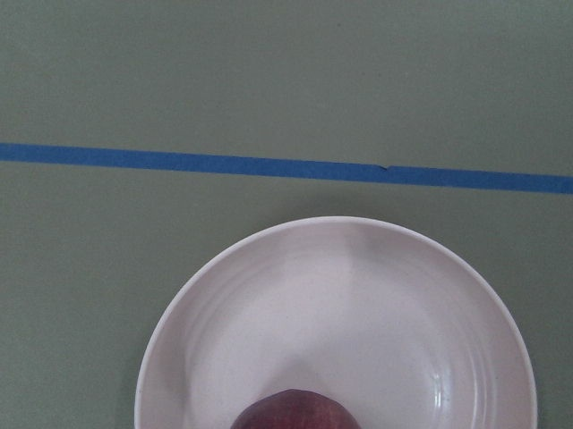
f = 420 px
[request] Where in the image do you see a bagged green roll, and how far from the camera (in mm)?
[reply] This image doesn't seem to have a bagged green roll in it.
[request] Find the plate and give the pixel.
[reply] (x=358, y=305)
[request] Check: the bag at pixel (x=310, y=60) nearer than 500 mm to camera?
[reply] I don't see any bag in this image.
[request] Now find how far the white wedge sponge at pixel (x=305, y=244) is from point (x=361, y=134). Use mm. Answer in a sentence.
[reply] I'd need a view that shows the white wedge sponge, and this one doesn't.
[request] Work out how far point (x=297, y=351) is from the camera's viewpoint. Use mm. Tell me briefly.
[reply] 230 mm from the camera.
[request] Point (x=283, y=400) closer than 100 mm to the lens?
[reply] No.
